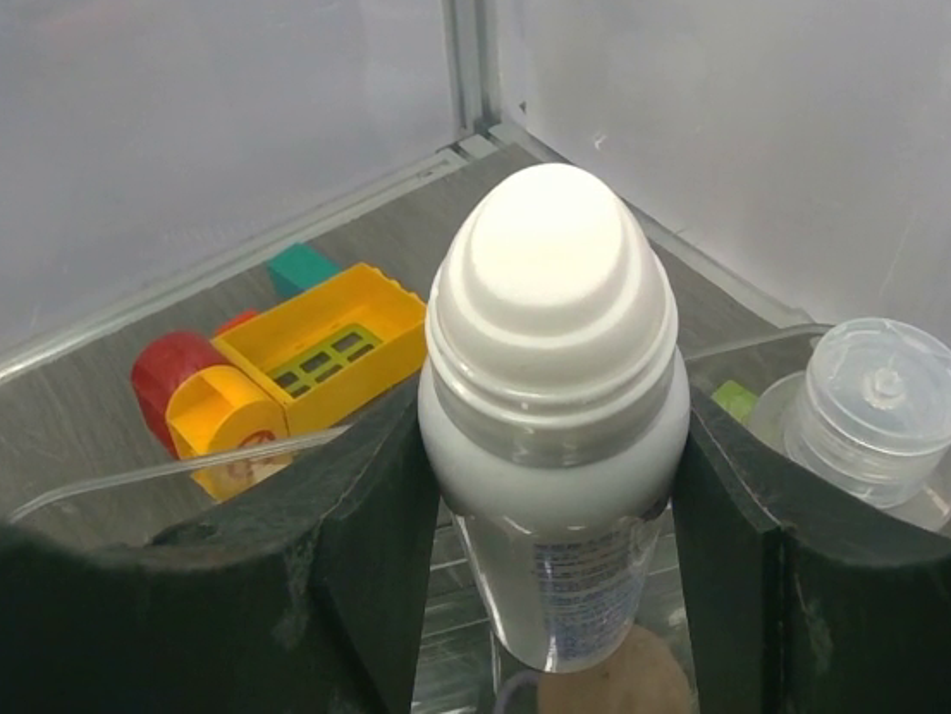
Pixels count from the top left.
In this view, are the fingertips located to the left of the lid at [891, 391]? Write 1 for yes and 0 for no. Answer: 1
If the lid stays put, which way does the white bottle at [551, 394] go to reach it, right or left? Answer: right
